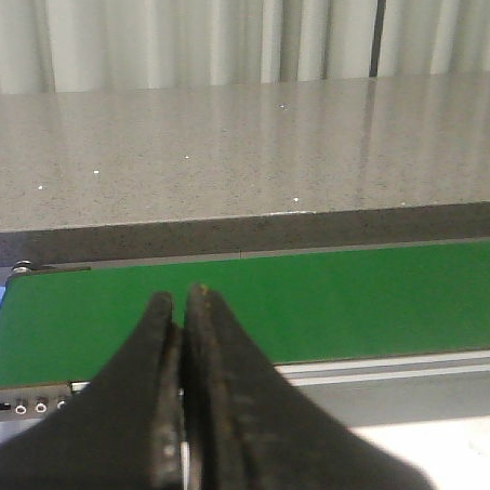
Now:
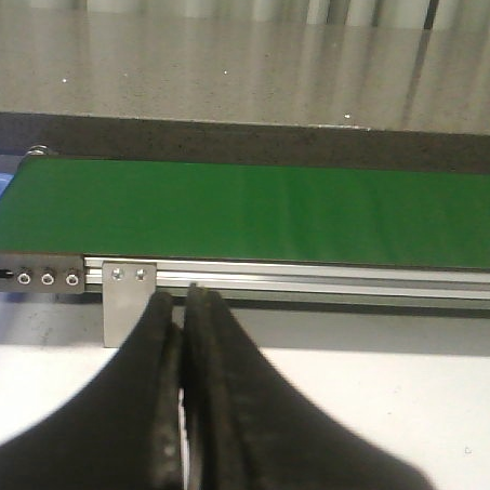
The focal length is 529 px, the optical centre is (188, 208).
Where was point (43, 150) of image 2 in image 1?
[27, 266]
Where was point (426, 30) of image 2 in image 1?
[372, 78]
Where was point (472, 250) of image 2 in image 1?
[405, 333]
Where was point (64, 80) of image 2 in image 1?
[40, 187]
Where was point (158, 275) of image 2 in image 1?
hidden
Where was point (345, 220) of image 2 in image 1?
[297, 313]
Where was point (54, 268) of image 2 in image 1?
[46, 397]
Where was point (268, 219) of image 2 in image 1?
hidden
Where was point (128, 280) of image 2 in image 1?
hidden
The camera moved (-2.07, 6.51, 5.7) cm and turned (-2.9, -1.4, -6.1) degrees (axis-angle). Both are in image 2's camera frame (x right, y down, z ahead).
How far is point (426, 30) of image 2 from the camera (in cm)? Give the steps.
Same point in image 1: (372, 78)
Lens distortion: small
With the camera's turn undone = (372, 78) rotated by (2.9, 1.4, 6.1) degrees = (404, 70)
Parallax in y = 70 - 30 = 40 px
Pixels from centre = 70 - 208 = -138 px
Depth = (focal length * move down - pixels from centre * move ahead) / parallax = (529 * 6.51 - (-138) * 5.7) / 40 = (3443.79 - (-786.6)) / 40 = 4230.39 / 40 = 105.8 cm
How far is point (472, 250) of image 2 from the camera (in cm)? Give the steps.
Same point in image 1: (405, 333)
Lens distortion: small
With the camera's turn undone = (405, 333) rotated by (2.9, 1.4, 6.1) degrees = (404, 329)
Parallax in y = 329 - 250 = 79 px
Pixels from centre = 329 - 208 = 121 px
Depth = (focal length * move down - pixels from centre * move ahead) / parallax = (529 * 6.51 - 121 * 5.7) / 79 = (3443.79 - 689.7) / 79 = 2754.09 / 79 = 34.9 cm
